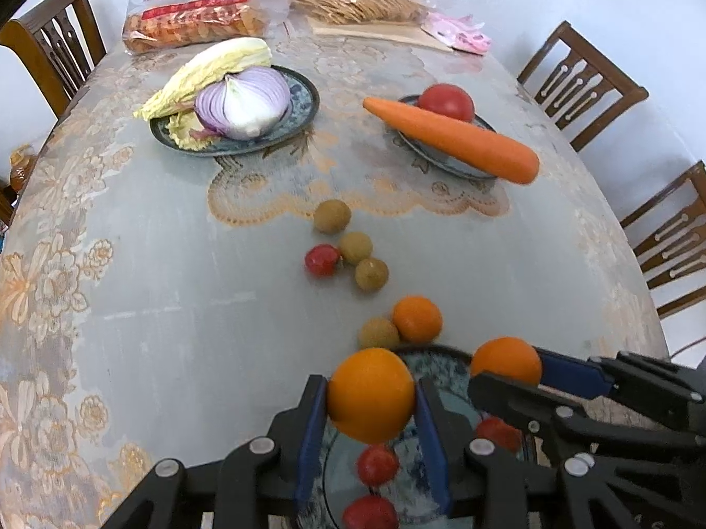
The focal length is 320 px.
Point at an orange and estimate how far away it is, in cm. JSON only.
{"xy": [370, 395], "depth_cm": 10.6}
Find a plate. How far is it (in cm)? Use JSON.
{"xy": [303, 105], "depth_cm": 28.2}
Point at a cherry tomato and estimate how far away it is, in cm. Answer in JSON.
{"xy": [370, 520], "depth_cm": 14.5}
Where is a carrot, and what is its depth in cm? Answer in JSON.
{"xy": [492, 152], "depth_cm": 26.3}
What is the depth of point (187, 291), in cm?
19.9
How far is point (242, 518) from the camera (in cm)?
5.2
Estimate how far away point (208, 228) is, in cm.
22.0
